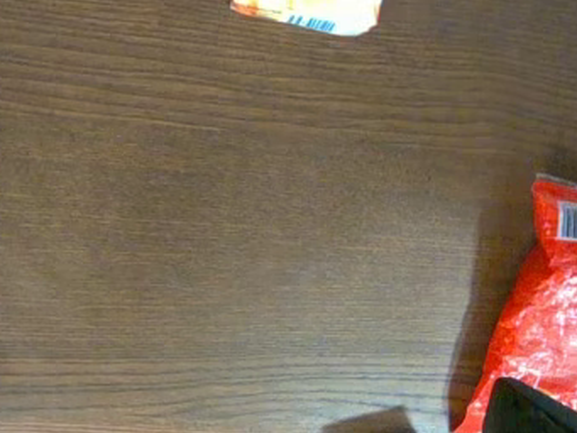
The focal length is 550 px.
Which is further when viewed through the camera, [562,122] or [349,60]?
[562,122]

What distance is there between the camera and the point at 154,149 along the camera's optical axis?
0.968 ft

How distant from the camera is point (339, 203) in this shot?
12.63 inches

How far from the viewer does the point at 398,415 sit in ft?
1.14

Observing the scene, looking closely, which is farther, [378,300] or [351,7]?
[378,300]

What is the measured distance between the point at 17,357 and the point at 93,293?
5.7 centimetres

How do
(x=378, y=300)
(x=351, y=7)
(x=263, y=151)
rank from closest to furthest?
(x=351, y=7), (x=263, y=151), (x=378, y=300)

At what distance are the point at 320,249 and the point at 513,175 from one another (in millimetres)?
122

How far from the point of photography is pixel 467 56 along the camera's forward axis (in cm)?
32.5

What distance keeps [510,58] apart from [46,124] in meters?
0.26

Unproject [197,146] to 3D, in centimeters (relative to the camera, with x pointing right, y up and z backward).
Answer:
(-5.1, 3.9, -30.0)

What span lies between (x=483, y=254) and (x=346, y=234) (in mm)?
85

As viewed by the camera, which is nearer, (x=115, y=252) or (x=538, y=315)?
(x=115, y=252)

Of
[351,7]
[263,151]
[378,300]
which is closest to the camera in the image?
[351,7]

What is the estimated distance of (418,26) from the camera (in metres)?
0.32

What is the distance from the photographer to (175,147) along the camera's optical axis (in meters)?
0.30

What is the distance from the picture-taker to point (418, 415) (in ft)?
1.15

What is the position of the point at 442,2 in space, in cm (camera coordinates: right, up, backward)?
(8.4, 11.9, -31.7)

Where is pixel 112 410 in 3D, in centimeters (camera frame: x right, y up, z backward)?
(-10.3, -11.3, -31.0)

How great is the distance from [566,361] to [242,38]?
259 millimetres

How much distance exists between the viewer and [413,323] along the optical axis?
1.118 ft

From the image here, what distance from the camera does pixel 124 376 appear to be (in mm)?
309

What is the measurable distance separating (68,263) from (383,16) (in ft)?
0.73
